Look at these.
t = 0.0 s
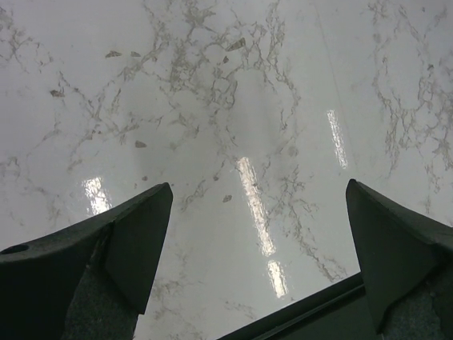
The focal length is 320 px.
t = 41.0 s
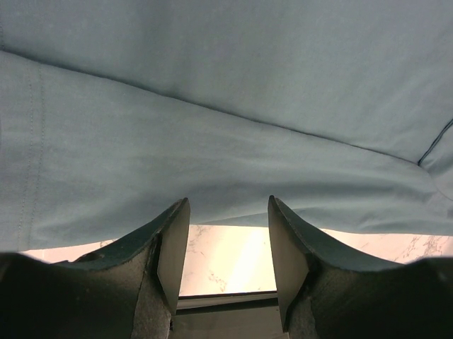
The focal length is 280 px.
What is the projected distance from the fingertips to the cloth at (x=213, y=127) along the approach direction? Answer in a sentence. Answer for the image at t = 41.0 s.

That'd be 9.1 cm.

